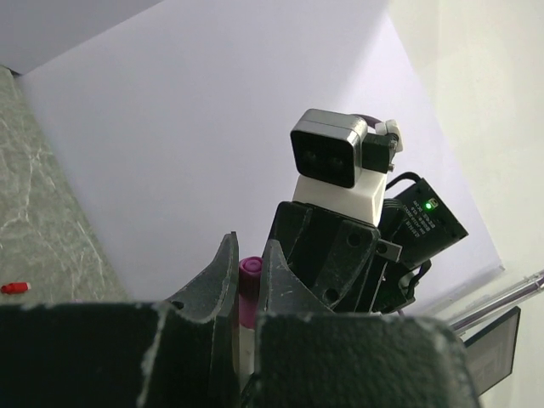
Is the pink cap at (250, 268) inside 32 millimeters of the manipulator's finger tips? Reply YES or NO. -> NO
